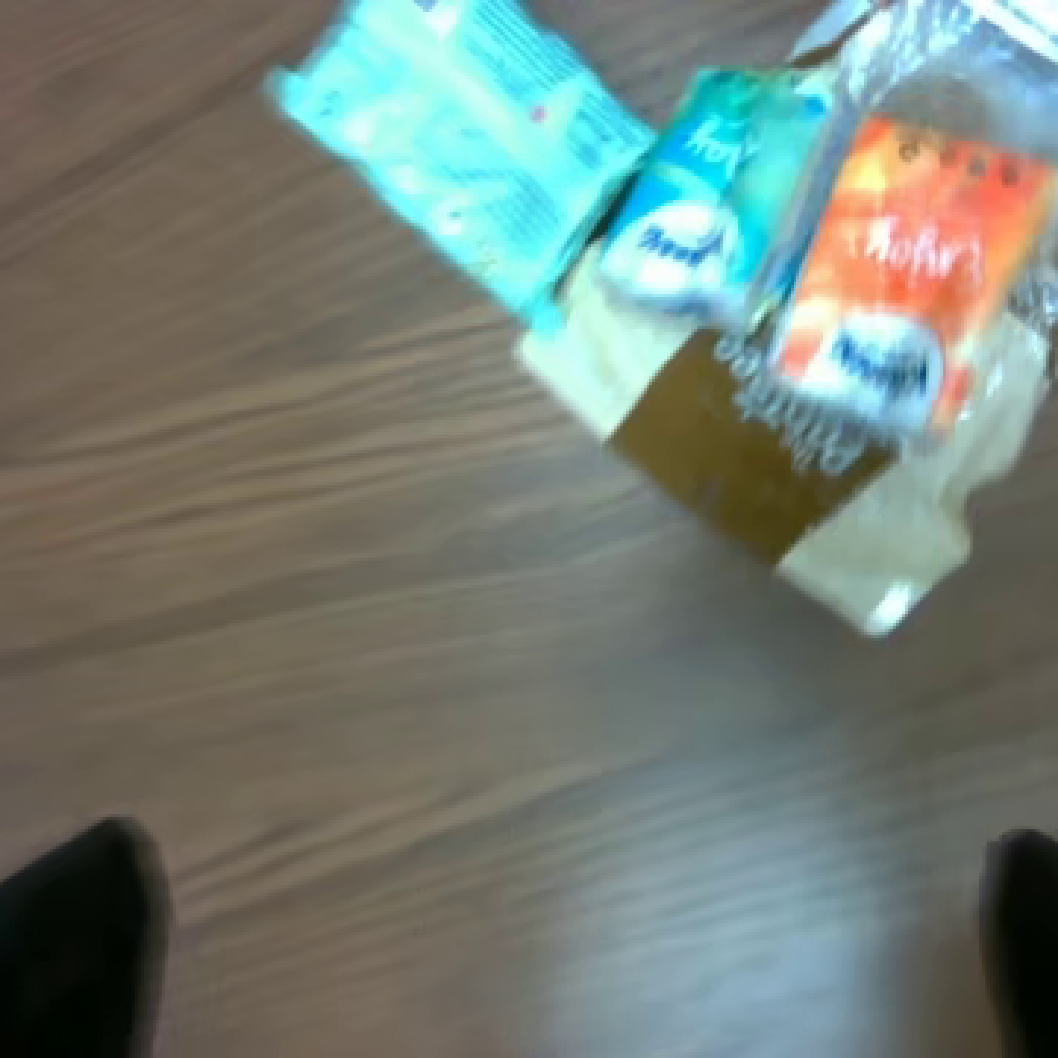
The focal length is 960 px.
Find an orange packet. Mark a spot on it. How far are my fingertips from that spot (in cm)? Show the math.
Where the fingertips would meet: at (592, 874), depth ≈ 9.5 cm
Orange packet: at (938, 207), depth ≈ 23.8 cm
Forward = object depth - fingertip depth = 23.8 - 9.5 = 14.3 cm
Right of the fingertips ≈ 8.7 cm
Down from the fingertips ≈ -11.5 cm
Straight-line distance = √(forward² + right² + down²) = √(14.3² + 8.7² + (-11.5)²) = 20.3 cm
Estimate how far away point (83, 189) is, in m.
0.338
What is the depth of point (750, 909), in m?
0.340
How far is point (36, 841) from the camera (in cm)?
38.5
